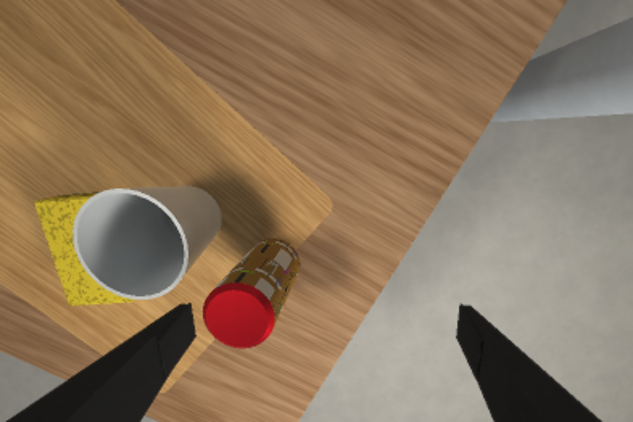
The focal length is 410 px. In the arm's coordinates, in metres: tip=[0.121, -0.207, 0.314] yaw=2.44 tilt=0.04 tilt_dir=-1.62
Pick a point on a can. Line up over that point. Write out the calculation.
Can: at (252, 295)
Where the gripper would land: (348, 205)
Error right in the picture: about -0.064 m
Error up in the picture: about -0.041 m
Picture right, in the arm's axes = (cos(yaw), sin(yaw)) = (cos(2.44), sin(2.44)) = (-0.764, 0.645)
Picture up, in the arm's axes = (-sin(yaw), cos(yaw)) = (-0.645, -0.764)
Move = error right * picture right + error up * picture up = -0.064 * (-0.764, 0.645) + (-0.041) * (-0.645, -0.764) = (0.075, -0.010) m
Goal = tip + move = (0.121, -0.207) + (0.075, -0.010) = (0.196, -0.217) m
Distance to move = sqrt(0.075^2 + (-0.010)^2) = 0.076 m
Lined up already (within 0.02 m)? 0.076 >= 0.02, so no
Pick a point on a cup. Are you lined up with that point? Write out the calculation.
Cup: at (144, 237)
Where the gripper would land: (348, 205)
Error right in the picture: about -0.185 m
Error up in the picture: about -0.024 m
Picture right, in the arm's axes = (cos(yaw), sin(yaw)) = (cos(2.44), sin(2.44)) = (-0.764, 0.645)
Picture up, in the arm's axes = (-sin(yaw), cos(yaw)) = (-0.645, -0.764)
Move = error right * picture right + error up * picture up = -0.185 * (-0.764, 0.645) + (-0.024) * (-0.645, -0.764) = (0.157, -0.101) m
Goal = tip + move = (0.121, -0.207) + (0.157, -0.101) = (0.278, -0.308) m
Distance to move = sqrt(0.157^2 + (-0.101)^2) = 0.187 m
Lined up (within 0.02 m)? 0.187 >= 0.02, so no
